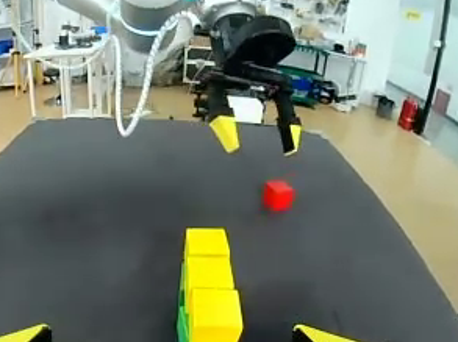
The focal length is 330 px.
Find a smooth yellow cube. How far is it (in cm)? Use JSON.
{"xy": [207, 272], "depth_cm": 22.3}
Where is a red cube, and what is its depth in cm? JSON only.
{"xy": [279, 194], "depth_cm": 43.8}
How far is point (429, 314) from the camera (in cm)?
29.5
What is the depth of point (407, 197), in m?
2.103
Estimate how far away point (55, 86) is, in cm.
368.6
